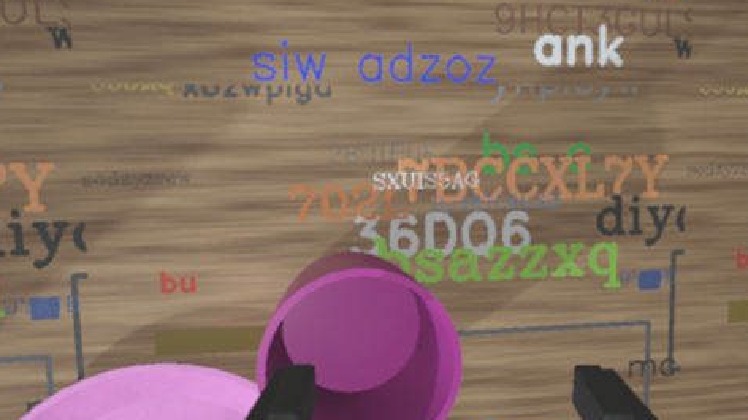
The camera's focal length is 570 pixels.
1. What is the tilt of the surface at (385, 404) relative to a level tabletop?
87°
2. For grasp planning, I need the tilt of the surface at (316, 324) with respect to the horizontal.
0°
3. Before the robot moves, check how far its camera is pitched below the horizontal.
83°
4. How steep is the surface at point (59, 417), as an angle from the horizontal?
38°
